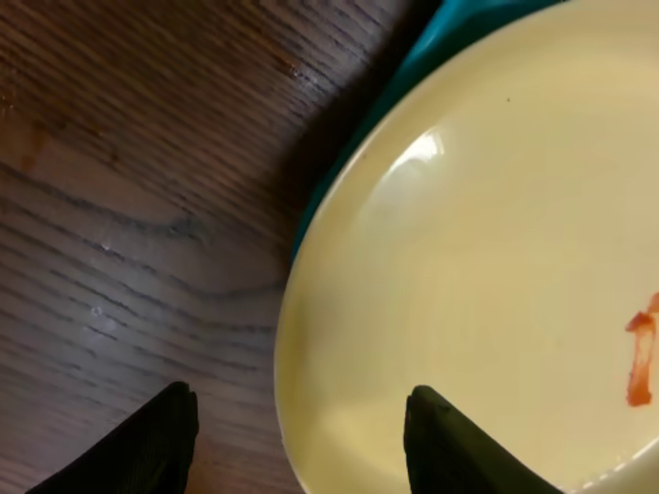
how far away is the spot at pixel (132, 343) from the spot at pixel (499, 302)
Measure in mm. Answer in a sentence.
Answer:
Measured in 3D, the distance from the spot at pixel (499, 302) to the spot at pixel (132, 343) is 123 mm.
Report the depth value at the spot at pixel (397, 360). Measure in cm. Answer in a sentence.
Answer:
Measured from the camera, the spot at pixel (397, 360) is 14.9 cm away.
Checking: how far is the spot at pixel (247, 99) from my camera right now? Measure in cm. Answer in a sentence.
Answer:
The estimated depth of the spot at pixel (247, 99) from the camera is 12.6 cm.
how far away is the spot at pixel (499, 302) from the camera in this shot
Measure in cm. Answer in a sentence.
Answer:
The spot at pixel (499, 302) sits 15.0 cm from the camera.
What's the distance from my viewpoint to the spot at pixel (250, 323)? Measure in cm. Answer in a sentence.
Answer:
The spot at pixel (250, 323) sits 15.1 cm from the camera.
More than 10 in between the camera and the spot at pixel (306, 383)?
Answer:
nope
